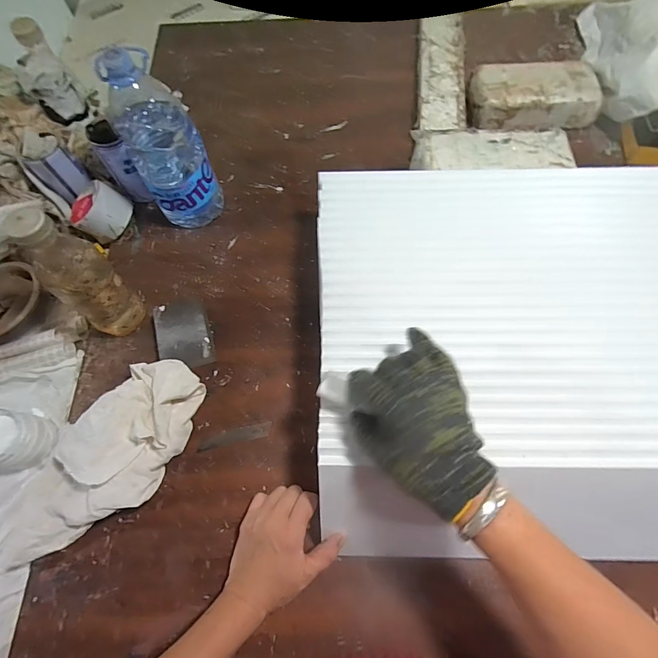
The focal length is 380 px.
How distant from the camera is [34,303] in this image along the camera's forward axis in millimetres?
593

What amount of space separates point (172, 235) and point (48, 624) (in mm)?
554

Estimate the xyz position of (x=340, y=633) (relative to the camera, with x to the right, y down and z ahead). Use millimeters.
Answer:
(13, 339, 424)

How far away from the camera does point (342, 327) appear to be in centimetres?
45.6

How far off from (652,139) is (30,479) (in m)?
1.099

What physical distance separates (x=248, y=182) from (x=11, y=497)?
0.608 metres

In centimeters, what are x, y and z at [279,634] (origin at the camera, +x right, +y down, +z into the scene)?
(-5.5, 34.1, 42.4)

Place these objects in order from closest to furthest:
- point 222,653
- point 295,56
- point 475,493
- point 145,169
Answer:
point 475,493 → point 222,653 → point 145,169 → point 295,56

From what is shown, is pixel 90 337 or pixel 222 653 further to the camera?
pixel 90 337

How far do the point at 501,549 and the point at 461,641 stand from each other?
0.220 m

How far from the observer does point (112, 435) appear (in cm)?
46.2

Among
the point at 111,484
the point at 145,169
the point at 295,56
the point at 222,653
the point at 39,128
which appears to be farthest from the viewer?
the point at 295,56

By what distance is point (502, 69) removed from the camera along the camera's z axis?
0.705 metres

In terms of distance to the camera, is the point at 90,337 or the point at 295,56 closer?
the point at 90,337

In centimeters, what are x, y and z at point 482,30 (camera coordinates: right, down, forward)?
(34.8, -67.9, 86.5)

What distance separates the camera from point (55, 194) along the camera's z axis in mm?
675

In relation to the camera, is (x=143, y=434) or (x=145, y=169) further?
(x=145, y=169)

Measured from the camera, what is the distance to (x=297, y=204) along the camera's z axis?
66.7 centimetres

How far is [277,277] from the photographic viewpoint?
0.612 m

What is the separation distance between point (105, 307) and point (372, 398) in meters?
0.377

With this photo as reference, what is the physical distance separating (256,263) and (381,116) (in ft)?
1.329

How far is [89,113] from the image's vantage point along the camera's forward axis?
0.707 m

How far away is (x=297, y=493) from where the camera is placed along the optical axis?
44.7 centimetres
